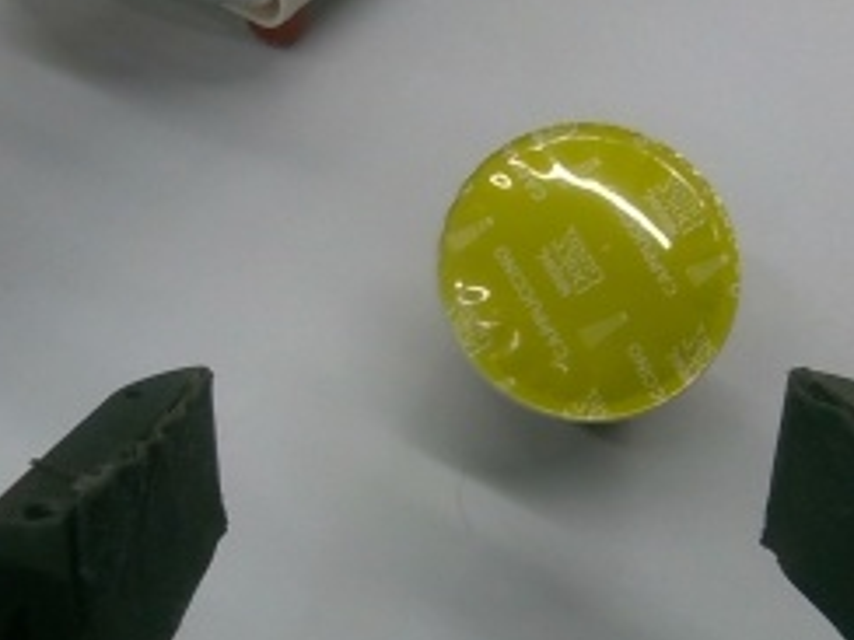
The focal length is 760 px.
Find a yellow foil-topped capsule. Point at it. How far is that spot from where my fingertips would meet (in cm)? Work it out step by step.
Where the fingertips would meet: pixel (482, 400), depth ≈ 11.2 cm
Yellow foil-topped capsule: pixel (586, 243), depth ≈ 13.1 cm
Ahead = object depth - fingertip depth = 13.1 - 11.2 = 1.9 cm
Right of the fingertips ≈ 1.9 cm
Down from the fingertips ≈ -2.6 cm
Straight-line distance = √(ahead² + right² + down²) = √(1.9² + 1.9² + (-2.6)²) = 3.7 cm
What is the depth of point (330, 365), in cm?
16.4
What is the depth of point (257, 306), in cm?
17.2
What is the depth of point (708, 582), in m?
0.138
